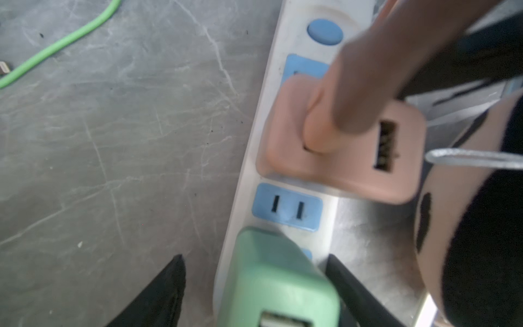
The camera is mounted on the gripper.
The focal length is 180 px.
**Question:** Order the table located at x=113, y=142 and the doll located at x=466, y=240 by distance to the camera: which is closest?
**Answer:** The doll sits closer.

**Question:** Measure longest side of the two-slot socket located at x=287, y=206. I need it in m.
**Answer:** About 0.033 m.

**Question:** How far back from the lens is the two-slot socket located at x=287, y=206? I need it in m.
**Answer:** Roughly 0.089 m.

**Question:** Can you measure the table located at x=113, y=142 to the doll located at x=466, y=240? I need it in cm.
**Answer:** Just about 18.6 cm.

